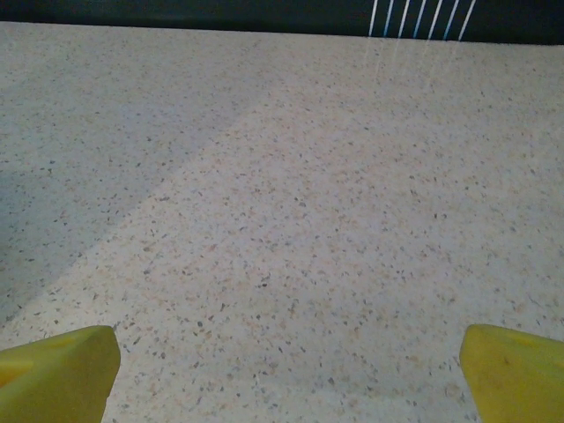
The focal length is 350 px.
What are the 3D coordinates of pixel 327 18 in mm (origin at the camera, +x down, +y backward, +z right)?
(-247, -430, 55)

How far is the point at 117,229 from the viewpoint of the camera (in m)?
0.236

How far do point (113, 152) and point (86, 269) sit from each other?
0.374 ft

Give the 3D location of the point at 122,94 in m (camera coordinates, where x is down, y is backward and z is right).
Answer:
(-0.120, -0.342, -0.161)

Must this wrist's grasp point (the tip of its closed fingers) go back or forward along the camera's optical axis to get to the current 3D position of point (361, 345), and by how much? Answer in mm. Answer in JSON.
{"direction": "forward", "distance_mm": 95}

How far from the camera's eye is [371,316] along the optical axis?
198mm

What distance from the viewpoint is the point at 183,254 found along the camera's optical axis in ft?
0.735

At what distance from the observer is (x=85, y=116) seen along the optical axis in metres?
0.319

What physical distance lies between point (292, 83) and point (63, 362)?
0.334 metres

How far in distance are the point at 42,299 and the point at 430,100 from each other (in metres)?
0.358

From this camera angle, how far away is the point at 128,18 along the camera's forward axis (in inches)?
17.92

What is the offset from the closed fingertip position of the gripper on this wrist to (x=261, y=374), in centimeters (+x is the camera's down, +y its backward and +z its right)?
(4.8, -8.5, -1.3)

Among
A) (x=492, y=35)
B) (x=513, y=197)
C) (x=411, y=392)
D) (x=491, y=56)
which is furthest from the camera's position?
(x=492, y=35)

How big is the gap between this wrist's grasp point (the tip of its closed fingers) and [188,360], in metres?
0.112

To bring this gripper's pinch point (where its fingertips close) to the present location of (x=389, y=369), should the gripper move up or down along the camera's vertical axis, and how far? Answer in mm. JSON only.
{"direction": "down", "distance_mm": 46}

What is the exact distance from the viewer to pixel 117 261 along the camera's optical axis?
22.0cm

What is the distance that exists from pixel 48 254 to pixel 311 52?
333 mm

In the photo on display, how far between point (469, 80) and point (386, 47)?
10.5cm

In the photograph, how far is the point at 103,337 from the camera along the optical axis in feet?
0.291

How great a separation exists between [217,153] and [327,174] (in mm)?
92

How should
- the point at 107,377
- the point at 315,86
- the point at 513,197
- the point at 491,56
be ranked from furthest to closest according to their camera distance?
the point at 491,56 > the point at 315,86 > the point at 513,197 > the point at 107,377

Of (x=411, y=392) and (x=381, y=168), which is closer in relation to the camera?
(x=411, y=392)

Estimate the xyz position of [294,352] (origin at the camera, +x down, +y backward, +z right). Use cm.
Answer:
(7.4, -18.5, 0.6)

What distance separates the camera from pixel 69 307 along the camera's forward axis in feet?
0.658

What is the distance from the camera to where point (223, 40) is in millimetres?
416

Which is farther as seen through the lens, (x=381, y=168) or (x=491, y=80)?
(x=491, y=80)

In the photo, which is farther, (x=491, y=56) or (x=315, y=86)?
(x=491, y=56)
